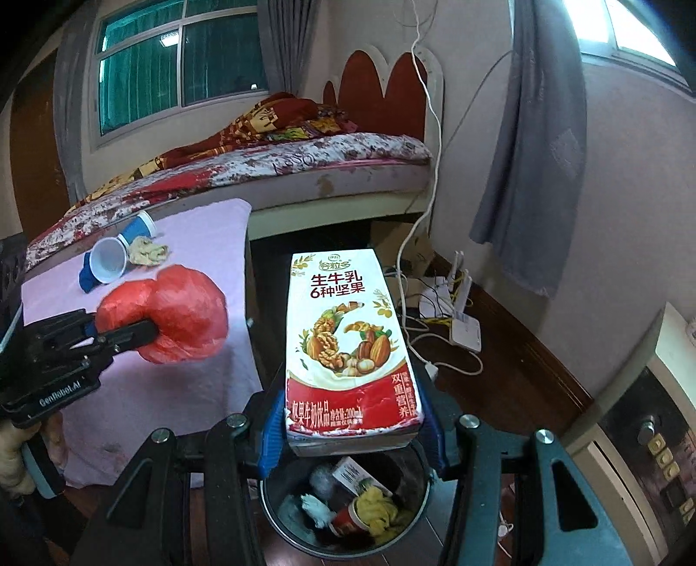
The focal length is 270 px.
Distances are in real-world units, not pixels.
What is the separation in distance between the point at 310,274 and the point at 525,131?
614mm

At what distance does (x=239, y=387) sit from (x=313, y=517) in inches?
13.94

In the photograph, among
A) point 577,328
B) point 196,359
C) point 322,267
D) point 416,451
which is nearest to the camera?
point 322,267

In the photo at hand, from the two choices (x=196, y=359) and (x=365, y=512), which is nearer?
(x=196, y=359)

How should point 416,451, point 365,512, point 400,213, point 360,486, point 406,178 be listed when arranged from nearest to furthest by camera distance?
point 416,451 → point 365,512 → point 360,486 → point 406,178 → point 400,213

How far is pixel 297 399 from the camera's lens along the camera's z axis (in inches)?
3.61

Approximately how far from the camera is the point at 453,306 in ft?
2.905

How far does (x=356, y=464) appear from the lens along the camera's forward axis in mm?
456

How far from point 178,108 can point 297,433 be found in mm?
2416

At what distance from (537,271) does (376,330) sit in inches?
22.16

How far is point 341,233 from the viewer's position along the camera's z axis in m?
1.108

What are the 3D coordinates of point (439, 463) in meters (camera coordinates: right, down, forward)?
(0.026, 0.049, 0.066)

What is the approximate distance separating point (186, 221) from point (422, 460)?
680 mm

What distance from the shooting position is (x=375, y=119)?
3.717ft

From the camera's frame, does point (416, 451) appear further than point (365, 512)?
No

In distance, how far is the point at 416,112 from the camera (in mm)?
858

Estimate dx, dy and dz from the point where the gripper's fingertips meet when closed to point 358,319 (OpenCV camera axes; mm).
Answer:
(2, -28, -10)

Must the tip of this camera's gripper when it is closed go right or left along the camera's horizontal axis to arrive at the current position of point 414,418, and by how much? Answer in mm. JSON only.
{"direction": "right", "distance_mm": 21}

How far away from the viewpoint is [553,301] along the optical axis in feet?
2.038

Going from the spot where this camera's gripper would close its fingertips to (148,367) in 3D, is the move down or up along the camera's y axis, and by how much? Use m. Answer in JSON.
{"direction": "down", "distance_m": 0.039}

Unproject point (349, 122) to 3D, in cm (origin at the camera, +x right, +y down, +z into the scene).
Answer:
(-1.1, -105.6, 134.2)

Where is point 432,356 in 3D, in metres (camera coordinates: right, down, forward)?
(0.247, 0.172, 0.769)

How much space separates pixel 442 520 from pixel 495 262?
79.6 centimetres

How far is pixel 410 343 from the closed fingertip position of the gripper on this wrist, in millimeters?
715

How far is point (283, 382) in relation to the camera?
0.098 metres

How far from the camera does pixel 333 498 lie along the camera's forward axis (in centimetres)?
44.6

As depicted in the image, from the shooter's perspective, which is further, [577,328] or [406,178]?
[406,178]
